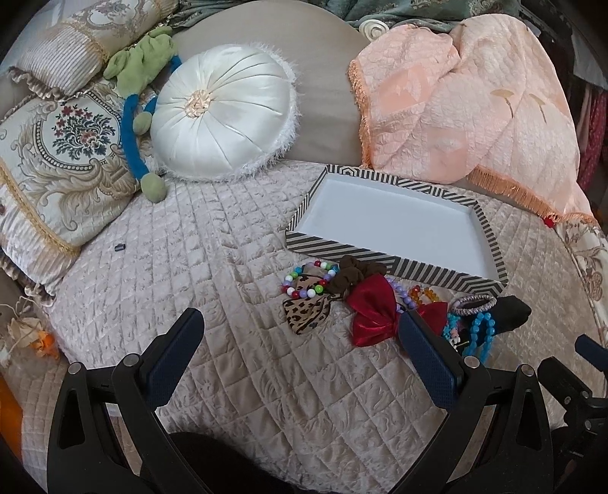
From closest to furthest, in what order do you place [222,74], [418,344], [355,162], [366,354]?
[418,344] → [366,354] → [222,74] → [355,162]

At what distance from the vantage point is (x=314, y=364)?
0.696ft

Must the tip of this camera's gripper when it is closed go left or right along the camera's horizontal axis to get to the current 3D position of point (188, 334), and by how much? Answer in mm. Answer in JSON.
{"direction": "left", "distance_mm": 49}

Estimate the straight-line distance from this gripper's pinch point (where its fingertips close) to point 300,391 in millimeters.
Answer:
118

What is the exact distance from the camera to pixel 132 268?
1.009 feet

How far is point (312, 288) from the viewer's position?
268 mm

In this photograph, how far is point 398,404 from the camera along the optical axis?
0.176m

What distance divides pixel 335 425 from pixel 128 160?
0.636 metres

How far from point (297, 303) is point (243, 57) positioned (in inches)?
20.64

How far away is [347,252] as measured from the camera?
294 millimetres

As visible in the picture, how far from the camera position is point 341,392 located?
0.190 metres

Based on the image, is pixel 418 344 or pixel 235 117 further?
pixel 235 117

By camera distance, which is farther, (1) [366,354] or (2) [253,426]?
(1) [366,354]

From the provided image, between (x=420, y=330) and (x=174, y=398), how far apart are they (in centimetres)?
24.2

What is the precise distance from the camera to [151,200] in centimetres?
44.2

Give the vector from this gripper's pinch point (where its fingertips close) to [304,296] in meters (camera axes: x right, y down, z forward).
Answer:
(0.005, 0.018, 0.128)

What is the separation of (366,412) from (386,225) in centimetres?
28.5

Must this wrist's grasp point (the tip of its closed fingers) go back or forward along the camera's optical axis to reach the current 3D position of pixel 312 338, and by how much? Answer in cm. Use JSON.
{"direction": "forward", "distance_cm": 10.3}

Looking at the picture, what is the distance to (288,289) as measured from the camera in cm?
27.1

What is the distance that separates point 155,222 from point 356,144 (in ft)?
1.635

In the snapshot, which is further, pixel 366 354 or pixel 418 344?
pixel 366 354

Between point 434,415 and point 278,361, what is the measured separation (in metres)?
0.173

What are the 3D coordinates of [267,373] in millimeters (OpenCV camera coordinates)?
(-33, 122, 206)

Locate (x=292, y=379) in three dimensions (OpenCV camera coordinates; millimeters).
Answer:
(-9, 125, 201)

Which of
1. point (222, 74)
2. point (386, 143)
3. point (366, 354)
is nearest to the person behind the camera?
point (366, 354)

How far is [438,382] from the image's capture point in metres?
0.064

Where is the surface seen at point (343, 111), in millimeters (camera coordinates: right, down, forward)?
(105, -343, 504)
